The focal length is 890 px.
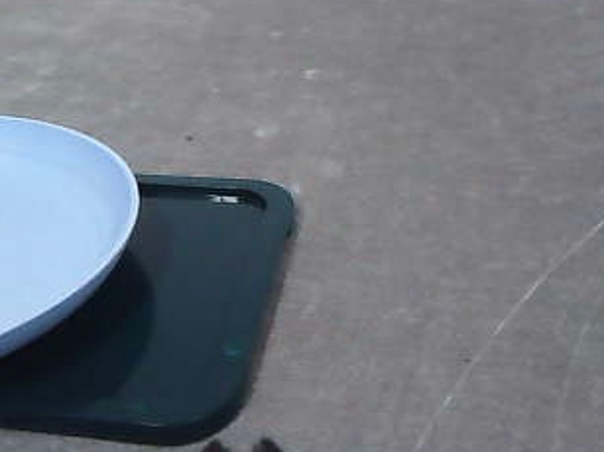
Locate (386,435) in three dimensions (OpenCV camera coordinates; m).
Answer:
(0.027, 0.068, 0.287)

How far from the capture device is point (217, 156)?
0.453m

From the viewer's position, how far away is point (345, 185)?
42.7 cm

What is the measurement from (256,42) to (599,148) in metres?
0.237

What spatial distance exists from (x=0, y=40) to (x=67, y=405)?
38.1cm

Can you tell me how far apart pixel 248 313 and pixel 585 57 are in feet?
1.078

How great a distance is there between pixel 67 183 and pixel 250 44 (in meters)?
0.232

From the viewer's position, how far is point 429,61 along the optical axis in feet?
1.833

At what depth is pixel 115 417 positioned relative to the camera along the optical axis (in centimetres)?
28.1

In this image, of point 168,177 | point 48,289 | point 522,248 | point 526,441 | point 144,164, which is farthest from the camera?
point 144,164

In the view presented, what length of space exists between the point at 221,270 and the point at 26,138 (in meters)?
0.125

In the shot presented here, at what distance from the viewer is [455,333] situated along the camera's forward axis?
33.3 centimetres

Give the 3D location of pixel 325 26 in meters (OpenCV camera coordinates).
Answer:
(0.016, -0.136, 0.613)

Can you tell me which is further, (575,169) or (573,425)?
(575,169)

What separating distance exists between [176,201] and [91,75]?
17.4 cm

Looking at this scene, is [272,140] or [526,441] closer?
[526,441]

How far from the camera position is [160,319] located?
1.089 feet

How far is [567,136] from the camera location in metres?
0.470

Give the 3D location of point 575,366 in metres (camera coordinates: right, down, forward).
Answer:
(0.095, 0.049, 0.317)

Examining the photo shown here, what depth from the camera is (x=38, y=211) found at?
0.382 meters

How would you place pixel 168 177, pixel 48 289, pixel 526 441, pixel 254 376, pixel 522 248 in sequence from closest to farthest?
pixel 526 441, pixel 254 376, pixel 48 289, pixel 522 248, pixel 168 177

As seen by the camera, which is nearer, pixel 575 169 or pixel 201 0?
pixel 575 169

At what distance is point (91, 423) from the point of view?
0.282 meters
